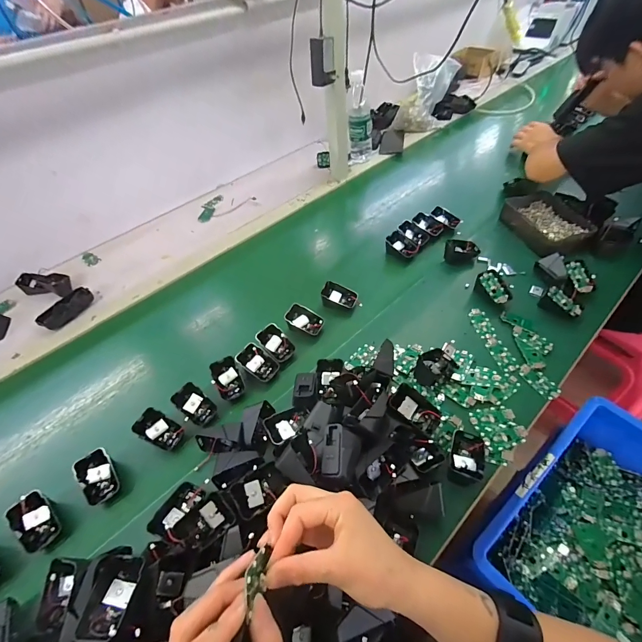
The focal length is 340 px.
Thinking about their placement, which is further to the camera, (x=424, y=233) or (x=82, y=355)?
(x=424, y=233)

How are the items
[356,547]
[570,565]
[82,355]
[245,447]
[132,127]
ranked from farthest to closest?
[132,127] > [82,355] > [570,565] > [245,447] > [356,547]

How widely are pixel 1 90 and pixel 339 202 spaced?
76.2cm

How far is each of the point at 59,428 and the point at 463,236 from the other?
95.0 cm

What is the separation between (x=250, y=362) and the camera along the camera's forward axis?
1.910 ft

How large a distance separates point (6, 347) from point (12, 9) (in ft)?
5.780

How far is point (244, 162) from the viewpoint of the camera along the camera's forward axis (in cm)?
105.1

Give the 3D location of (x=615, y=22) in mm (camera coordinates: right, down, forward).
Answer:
(571, -578, 658)

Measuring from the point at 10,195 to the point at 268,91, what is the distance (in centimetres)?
69.9

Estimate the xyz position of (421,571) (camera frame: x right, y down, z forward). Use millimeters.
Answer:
(81, 203, 274)

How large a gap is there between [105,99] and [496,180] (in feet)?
3.350

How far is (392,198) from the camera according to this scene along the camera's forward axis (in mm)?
909

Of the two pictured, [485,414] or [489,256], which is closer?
[485,414]

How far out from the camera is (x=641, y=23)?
24.90 inches

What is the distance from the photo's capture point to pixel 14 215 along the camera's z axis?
799 millimetres

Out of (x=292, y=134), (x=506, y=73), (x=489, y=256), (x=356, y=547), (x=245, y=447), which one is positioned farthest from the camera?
(x=506, y=73)

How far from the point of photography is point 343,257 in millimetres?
788

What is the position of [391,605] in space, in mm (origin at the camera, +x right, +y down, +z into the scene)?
(53, 216, 258)

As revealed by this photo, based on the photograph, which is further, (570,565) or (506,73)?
(506,73)

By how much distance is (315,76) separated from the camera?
2.500 feet

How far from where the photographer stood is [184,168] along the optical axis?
3.256 ft

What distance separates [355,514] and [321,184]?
2.967 ft

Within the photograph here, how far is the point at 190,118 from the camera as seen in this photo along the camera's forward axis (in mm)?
936
